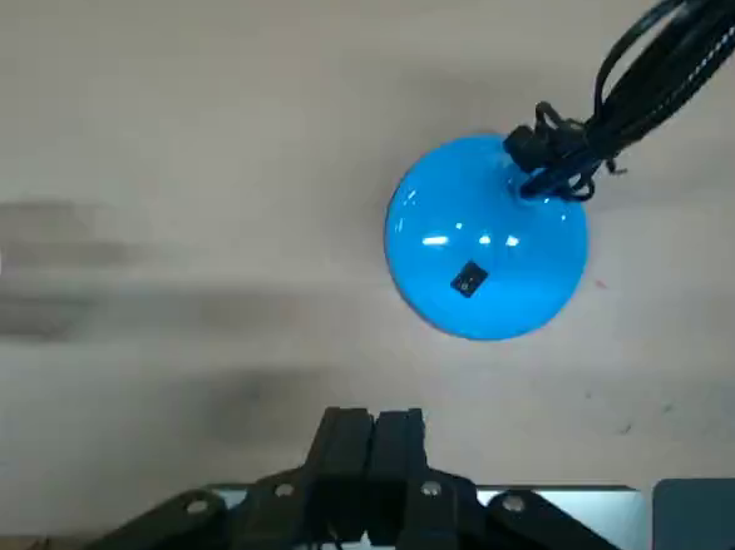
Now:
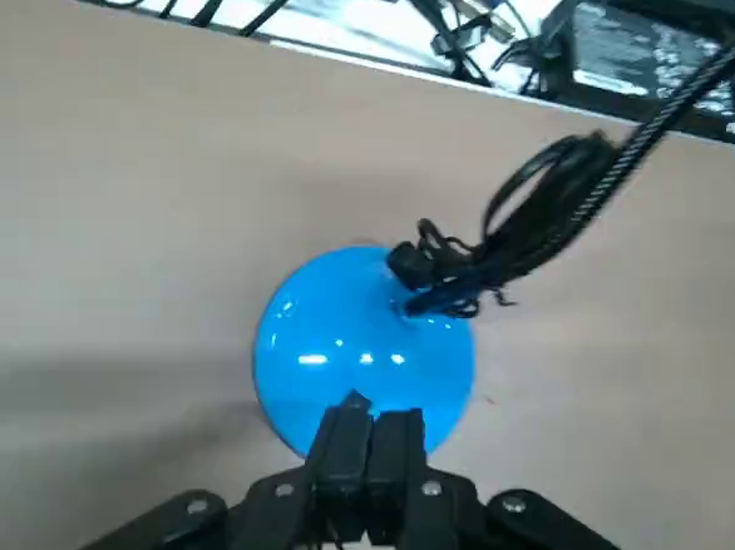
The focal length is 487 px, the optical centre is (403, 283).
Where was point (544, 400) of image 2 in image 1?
[659, 286]
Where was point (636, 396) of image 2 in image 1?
out of view
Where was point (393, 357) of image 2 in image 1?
[508, 239]
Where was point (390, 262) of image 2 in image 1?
[507, 146]
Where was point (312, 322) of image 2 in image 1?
[435, 206]
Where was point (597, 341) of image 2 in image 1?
[722, 231]
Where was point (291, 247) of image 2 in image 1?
[416, 138]
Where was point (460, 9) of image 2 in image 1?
out of view
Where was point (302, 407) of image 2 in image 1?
[427, 279]
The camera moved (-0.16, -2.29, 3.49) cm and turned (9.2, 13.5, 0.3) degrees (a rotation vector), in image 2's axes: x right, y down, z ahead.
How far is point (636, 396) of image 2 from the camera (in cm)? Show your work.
Same point in image 1: out of view, so can't triangulate
Depth ≈ 37.4 cm
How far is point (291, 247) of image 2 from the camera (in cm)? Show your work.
Same point in image 1: (416, 138)
Lens distortion: small
Without the rotation = (416, 138) rotated by (-9.2, -13.5, -0.3) degrees = (300, 218)
Disparity in y = 218 − 247 = -29 px
Pixels from centre = 218 − 283 = -65 px
Depth = (focal length × move down − pixels from centre × move ahead) ÷ disparity = (487 × (-2.29) − (-65) × 3.49) ÷ (-29) = (-1115.23 − (-226.85)) ÷ (-29) = -888.38 ÷ (-29) = 30.6 cm
